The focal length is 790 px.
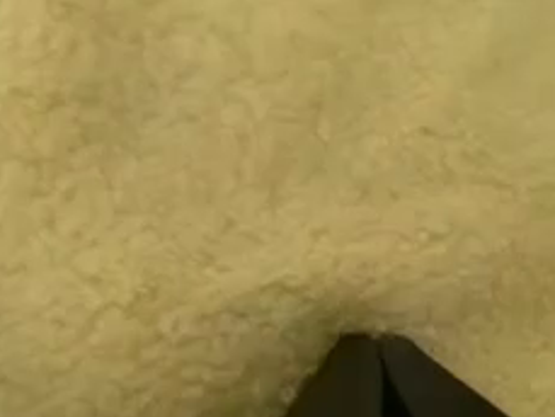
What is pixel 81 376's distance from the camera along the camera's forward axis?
10.7cm

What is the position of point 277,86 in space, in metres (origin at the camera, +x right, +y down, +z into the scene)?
(0.000, -0.019, 0.121)

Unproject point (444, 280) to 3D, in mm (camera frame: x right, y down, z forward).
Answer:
(26, 11, 121)

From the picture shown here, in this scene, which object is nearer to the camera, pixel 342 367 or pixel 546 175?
pixel 342 367

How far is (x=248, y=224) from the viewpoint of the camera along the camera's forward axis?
11.7 cm

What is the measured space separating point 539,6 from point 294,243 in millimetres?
63

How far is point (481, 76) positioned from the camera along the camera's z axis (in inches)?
5.16

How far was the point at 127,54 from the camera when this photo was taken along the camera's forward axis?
118 millimetres

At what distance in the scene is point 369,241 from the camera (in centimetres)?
11.9

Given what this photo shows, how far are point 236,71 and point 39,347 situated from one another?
0.162 ft

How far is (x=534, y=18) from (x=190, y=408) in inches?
3.46

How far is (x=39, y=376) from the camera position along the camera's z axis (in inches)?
4.20

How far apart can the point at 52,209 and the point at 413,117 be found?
0.188 feet

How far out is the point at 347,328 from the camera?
11.6 centimetres

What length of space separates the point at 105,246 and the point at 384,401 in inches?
1.89

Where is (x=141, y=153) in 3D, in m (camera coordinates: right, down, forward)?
(-0.020, -0.008, 0.116)

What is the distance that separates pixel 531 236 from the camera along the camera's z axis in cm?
12.6

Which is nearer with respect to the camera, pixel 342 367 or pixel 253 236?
pixel 342 367

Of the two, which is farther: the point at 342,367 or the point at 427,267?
the point at 427,267

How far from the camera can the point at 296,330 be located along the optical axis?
11.4 cm
